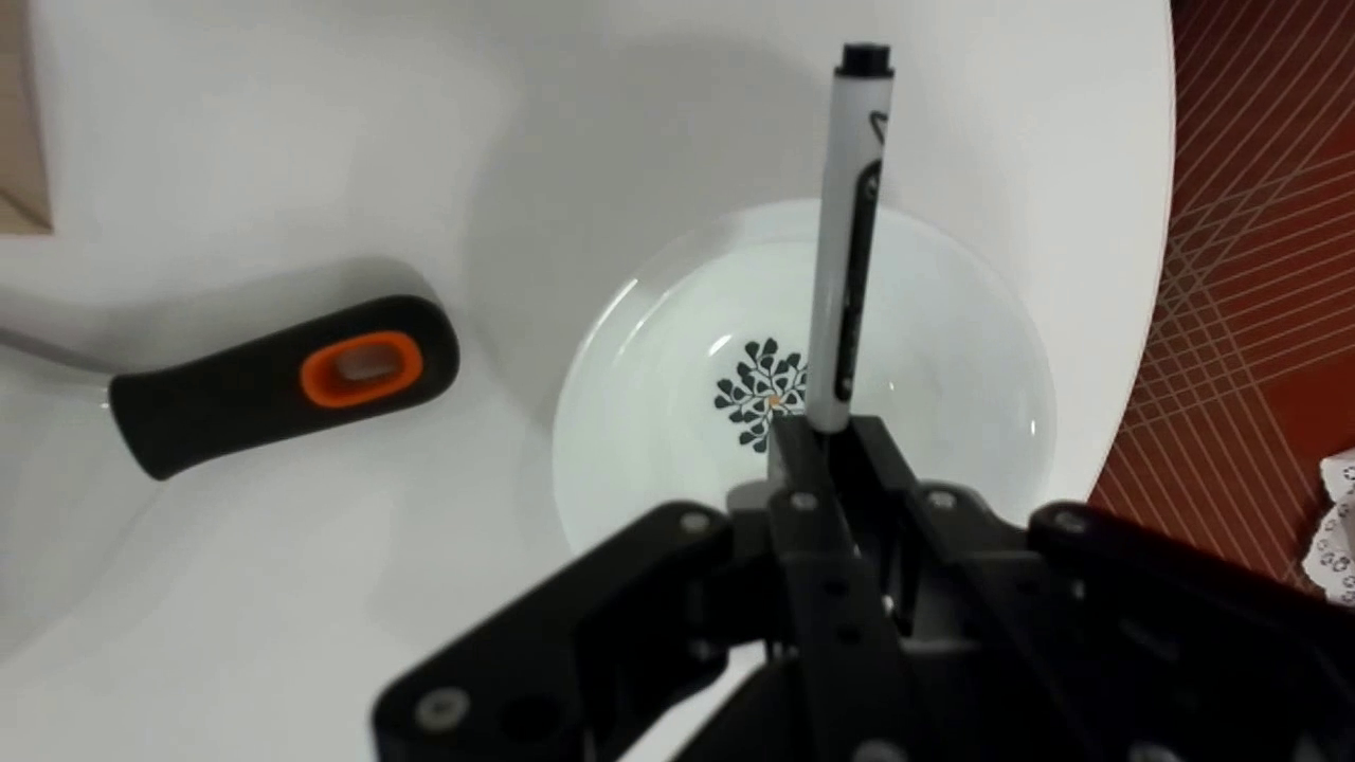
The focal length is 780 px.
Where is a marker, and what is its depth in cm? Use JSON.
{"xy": [844, 265], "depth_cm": 14.8}
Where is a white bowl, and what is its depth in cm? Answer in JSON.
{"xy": [635, 423], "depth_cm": 26.6}
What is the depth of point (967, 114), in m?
0.263
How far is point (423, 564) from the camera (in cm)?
29.7
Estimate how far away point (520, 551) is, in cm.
29.9
